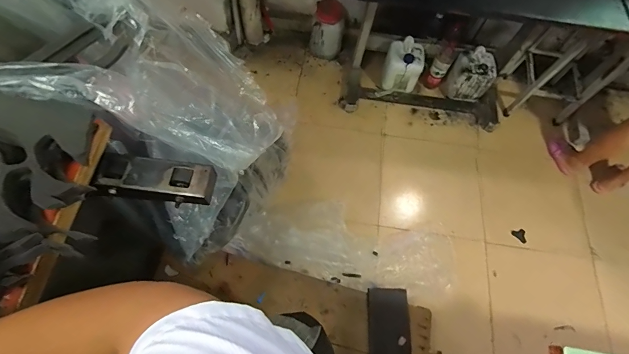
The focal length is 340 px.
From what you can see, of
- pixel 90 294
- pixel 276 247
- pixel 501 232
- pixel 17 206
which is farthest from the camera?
pixel 501 232

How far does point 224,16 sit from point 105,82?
1460mm

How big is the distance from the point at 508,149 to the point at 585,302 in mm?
770

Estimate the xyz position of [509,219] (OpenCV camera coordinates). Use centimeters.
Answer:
(94.4, 20.8, 165.5)

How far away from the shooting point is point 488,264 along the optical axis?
1545mm

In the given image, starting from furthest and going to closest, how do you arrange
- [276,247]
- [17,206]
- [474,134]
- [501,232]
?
[474,134] → [501,232] → [276,247] → [17,206]

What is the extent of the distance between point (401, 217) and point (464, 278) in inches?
14.70

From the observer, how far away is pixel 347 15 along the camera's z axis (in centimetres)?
185.3

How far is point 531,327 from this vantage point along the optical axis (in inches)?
57.03

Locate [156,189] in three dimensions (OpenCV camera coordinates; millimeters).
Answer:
(-266, 21, 576)

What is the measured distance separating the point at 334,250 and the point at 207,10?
1337mm

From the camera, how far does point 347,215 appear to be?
5.023ft

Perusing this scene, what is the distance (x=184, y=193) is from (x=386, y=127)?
1.422m

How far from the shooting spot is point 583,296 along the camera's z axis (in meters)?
1.479

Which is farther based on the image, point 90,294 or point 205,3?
point 205,3

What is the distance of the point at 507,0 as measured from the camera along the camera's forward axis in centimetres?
159.9

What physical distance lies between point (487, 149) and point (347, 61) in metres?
0.909

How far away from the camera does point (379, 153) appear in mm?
1786

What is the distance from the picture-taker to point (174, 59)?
64.7 centimetres

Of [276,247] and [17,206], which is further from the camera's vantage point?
[276,247]

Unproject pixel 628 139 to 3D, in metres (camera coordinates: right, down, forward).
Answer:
(1.300, -0.154, 1.421)

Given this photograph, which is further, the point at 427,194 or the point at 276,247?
the point at 427,194

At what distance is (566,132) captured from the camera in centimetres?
178.9
